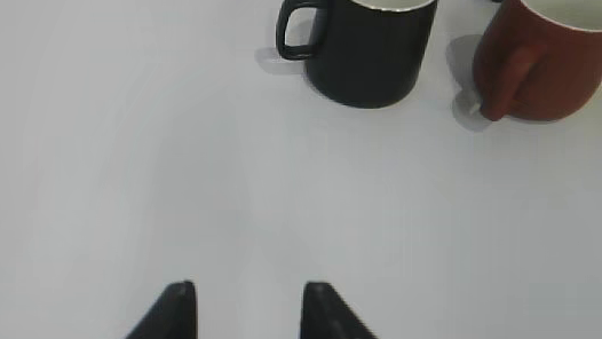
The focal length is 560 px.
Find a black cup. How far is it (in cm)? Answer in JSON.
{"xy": [373, 25], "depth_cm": 37.2}
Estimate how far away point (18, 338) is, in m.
0.30
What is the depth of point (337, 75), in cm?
41.0
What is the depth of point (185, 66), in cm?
45.9
